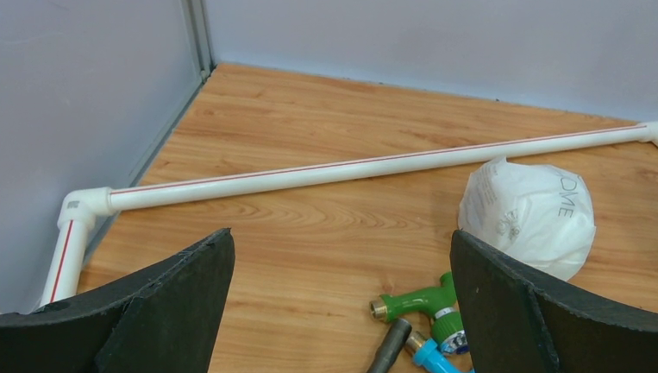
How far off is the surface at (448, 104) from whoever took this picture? ~0.656 m
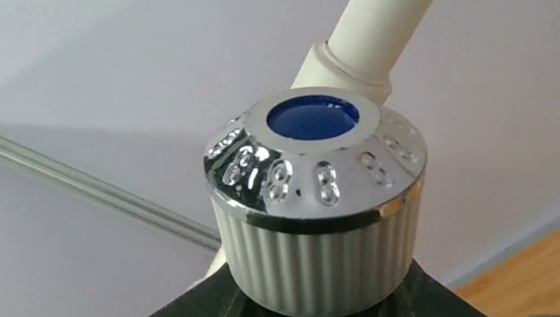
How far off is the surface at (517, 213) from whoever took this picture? ~0.667 m
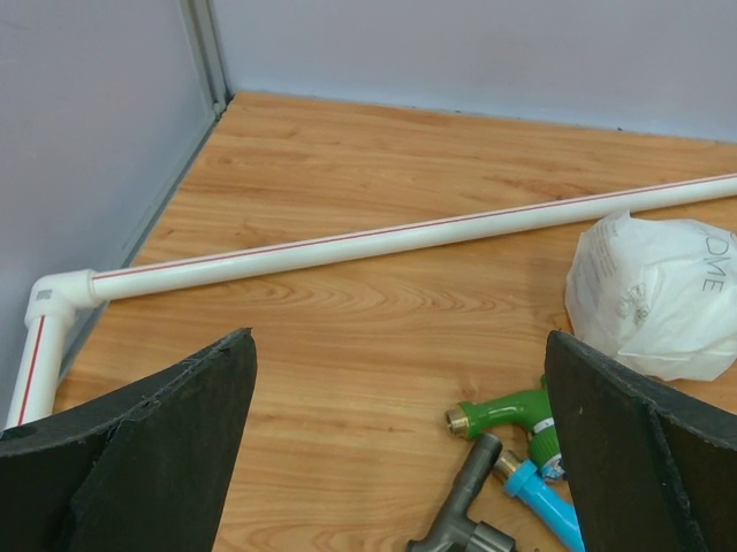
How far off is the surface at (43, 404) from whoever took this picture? ~0.367 m
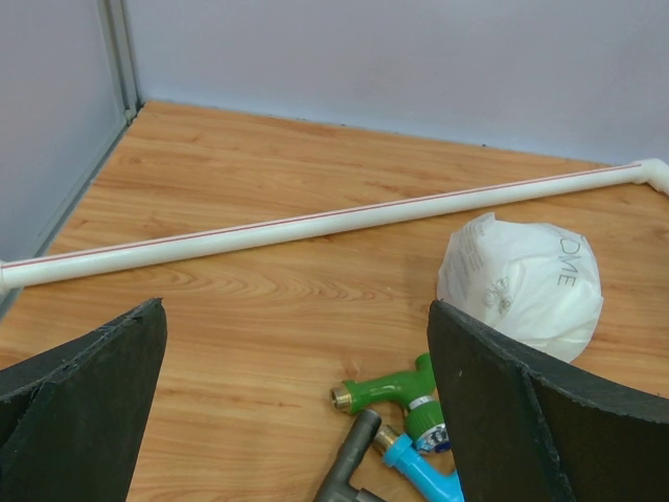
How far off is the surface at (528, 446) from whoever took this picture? ~0.087 m
